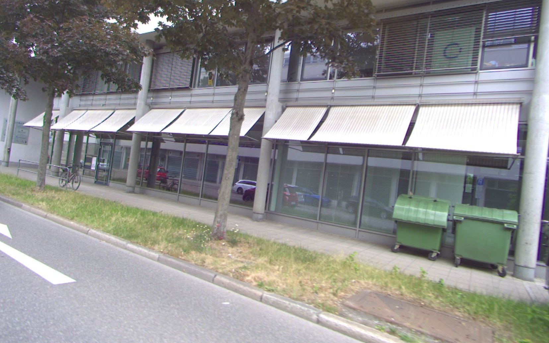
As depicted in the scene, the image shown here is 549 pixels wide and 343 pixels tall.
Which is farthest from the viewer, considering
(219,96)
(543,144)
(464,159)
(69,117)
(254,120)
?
(69,117)

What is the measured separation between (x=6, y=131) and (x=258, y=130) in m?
21.0

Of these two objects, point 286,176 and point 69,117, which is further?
point 69,117

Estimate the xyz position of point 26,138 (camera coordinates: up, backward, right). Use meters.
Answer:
(2.50, -26.34, -19.78)

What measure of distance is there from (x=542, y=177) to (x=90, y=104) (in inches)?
814

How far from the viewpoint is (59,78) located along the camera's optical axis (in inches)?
421

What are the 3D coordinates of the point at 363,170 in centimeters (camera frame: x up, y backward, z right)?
(5, -1051, 287)

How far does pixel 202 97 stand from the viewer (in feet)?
46.9

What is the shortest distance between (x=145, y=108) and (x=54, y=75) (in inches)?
190

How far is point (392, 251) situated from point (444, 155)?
10.2ft

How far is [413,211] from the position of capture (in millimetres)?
8197

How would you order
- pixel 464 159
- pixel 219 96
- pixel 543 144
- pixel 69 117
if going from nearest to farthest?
pixel 543 144 → pixel 464 159 → pixel 219 96 → pixel 69 117

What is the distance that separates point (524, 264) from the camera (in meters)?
7.19

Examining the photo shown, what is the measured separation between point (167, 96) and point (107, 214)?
8.68 m

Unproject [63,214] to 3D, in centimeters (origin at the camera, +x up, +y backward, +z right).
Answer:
(-97, -765, -492)

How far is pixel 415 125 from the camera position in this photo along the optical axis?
8834 millimetres

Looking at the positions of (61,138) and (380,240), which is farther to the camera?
(61,138)

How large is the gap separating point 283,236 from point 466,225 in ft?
14.9

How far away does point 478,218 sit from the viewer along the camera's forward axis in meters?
7.48

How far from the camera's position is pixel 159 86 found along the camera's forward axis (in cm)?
1566

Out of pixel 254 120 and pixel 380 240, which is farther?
pixel 254 120

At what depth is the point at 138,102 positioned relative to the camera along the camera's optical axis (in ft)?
50.7

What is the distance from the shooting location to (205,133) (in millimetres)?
12089
